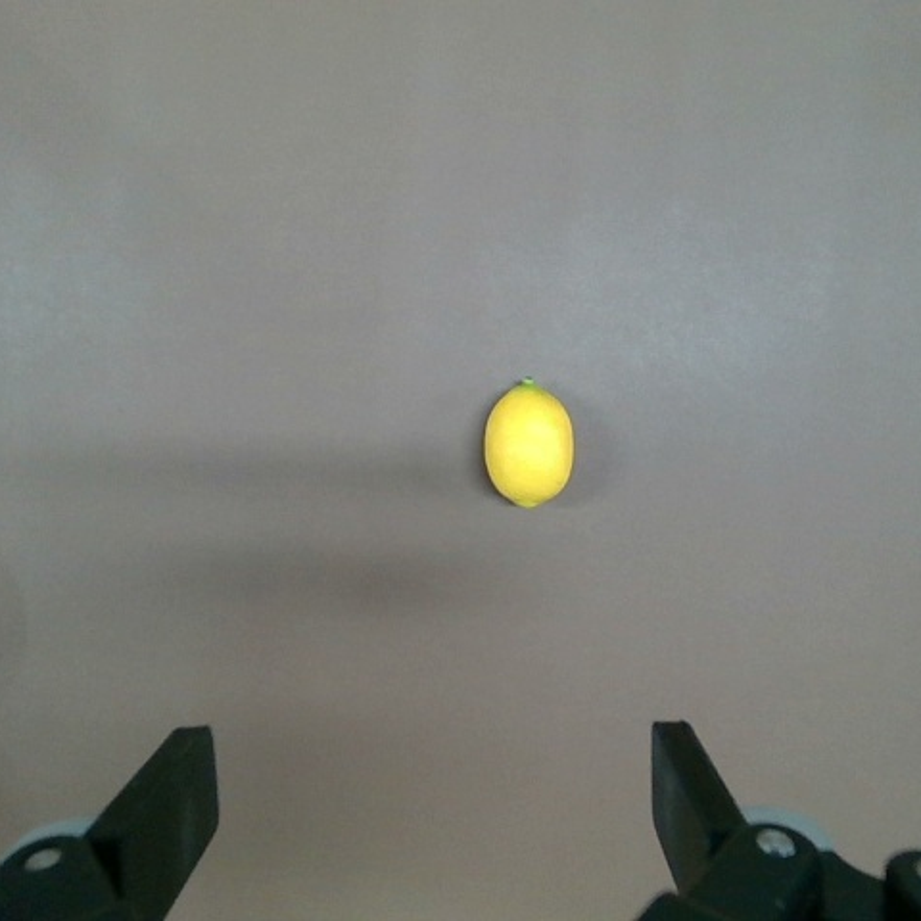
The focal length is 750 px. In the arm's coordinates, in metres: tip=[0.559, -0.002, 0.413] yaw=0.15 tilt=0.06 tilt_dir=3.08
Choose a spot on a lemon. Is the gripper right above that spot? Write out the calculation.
Lemon: at (528, 432)
Where the gripper would land: (498, 485)
Error right in the picture ≈ 0.024 m
Error up in the picture ≈ 0.044 m
Picture right, in the arm's axes = (cos(yaw), sin(yaw)) = (cos(0.15), sin(0.15)) = (0.989, 0.149)
Picture up, in the arm's axes = (-sin(yaw), cos(yaw)) = (-0.149, 0.989)
Move = error right × picture right + error up × picture up = 0.024 × (0.989, 0.149) + 0.044 × (-0.149, 0.989) = (0.017, 0.047) m
Goal = tip + move = (0.559, -0.002) + (0.017, 0.047) = (0.576, 0.045) m
Length of the move = √(0.017² + 0.047²) = 0.050 m
Lined up (within 0.02 m)? 0.050 ≥ 0.02, so no
